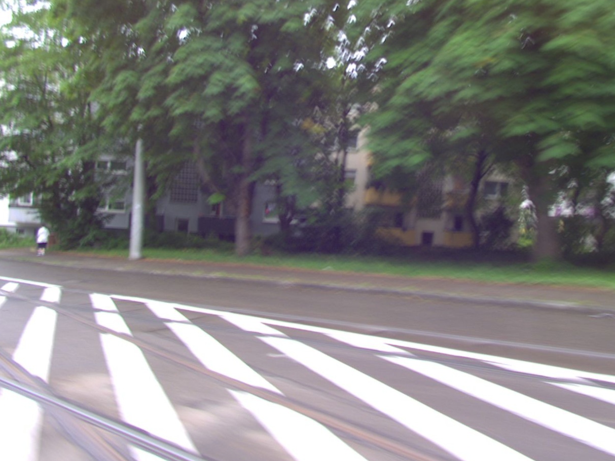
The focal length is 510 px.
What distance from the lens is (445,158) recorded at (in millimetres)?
18706

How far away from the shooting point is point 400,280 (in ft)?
46.6

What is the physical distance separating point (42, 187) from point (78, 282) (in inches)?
572

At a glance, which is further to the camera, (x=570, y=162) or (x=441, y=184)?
(x=441, y=184)

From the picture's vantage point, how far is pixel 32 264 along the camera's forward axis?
76.1 ft

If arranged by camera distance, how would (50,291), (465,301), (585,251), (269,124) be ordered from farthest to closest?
(585,251), (269,124), (50,291), (465,301)

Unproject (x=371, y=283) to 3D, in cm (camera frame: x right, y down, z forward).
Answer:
(176, 140, 1379)

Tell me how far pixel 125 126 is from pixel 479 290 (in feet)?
51.0

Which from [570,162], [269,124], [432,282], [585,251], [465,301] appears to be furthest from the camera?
[585,251]

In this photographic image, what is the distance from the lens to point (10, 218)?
117 ft

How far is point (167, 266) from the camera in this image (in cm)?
2019

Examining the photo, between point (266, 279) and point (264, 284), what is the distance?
607 mm

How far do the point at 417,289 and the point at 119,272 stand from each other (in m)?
11.5

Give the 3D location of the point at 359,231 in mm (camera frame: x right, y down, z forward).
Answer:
(2986, 71, 28475)

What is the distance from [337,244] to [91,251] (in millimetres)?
13347

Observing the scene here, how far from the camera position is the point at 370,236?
30.1 m

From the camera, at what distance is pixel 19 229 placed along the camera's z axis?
122 feet

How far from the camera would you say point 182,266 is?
20283 millimetres

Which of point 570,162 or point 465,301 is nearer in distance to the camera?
point 465,301

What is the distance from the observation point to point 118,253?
90.0ft

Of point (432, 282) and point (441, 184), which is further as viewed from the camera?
point (441, 184)

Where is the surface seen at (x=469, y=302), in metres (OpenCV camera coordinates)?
(3.59, 1.54, 11.08)

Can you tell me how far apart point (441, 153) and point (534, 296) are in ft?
27.5
